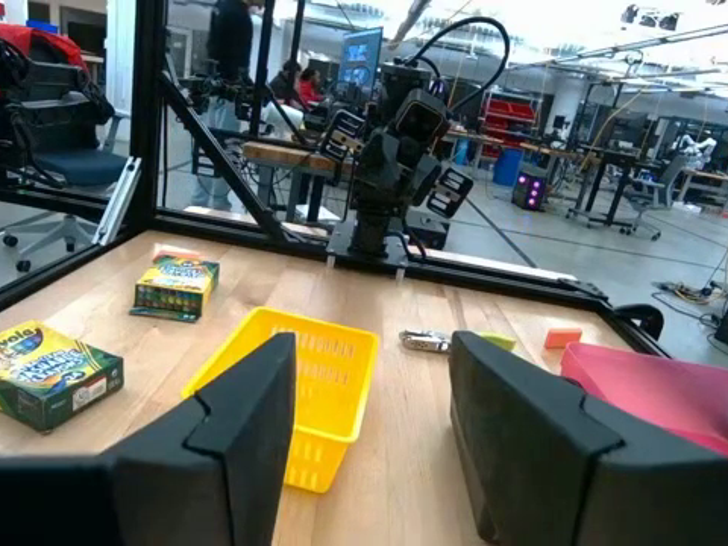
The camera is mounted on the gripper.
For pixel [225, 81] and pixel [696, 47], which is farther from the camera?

pixel [696, 47]

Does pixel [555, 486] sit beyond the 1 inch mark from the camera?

yes

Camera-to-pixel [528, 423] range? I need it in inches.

2.9

